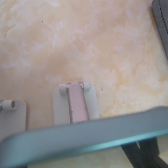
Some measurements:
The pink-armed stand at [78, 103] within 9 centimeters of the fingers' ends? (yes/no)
yes
